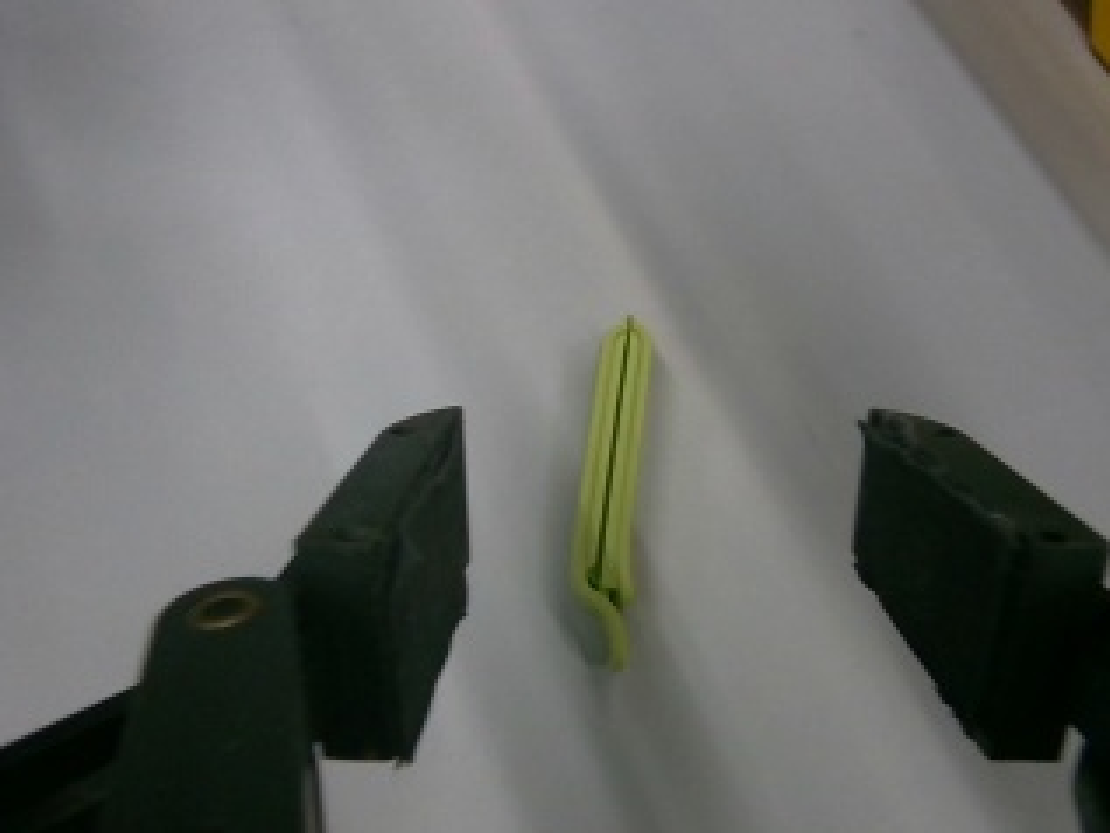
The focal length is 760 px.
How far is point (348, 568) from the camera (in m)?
0.070
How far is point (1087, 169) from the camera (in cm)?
18.8
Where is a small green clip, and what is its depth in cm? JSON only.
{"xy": [614, 491], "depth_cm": 14.2}
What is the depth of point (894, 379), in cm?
16.7
